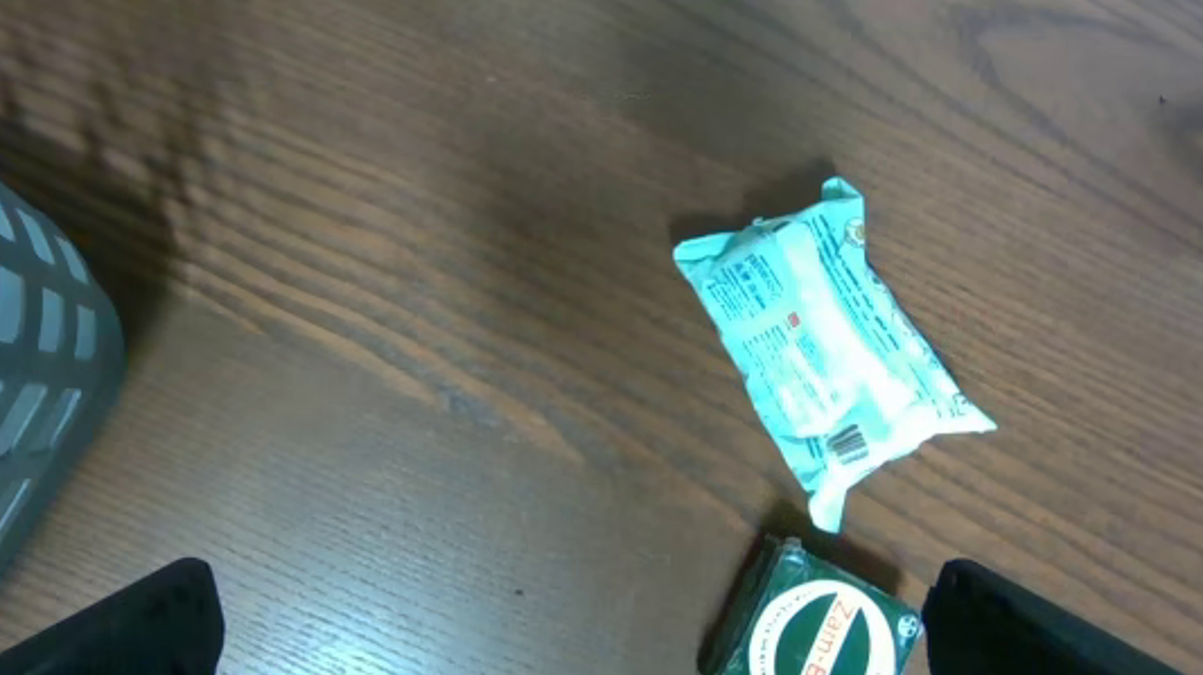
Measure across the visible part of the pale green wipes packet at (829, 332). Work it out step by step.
Real size ≈ 10.0 cm
Opposite edges: (769, 219), (895, 456)
Size in pixels = √((895 - 769)² + (456 - 219)²) = 268 px
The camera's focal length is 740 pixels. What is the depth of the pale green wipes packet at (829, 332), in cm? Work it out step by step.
Depth = focal length · real size / size in pixels = 740 · 10.0 / 268 = 27.6 cm
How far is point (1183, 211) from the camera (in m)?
0.336
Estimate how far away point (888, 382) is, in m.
0.268
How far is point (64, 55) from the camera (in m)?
0.297
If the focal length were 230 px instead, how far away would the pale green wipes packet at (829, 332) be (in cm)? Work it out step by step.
Depth = focal length · real size / size in pixels = 230 · 10.0 / 268 = 8.6 cm
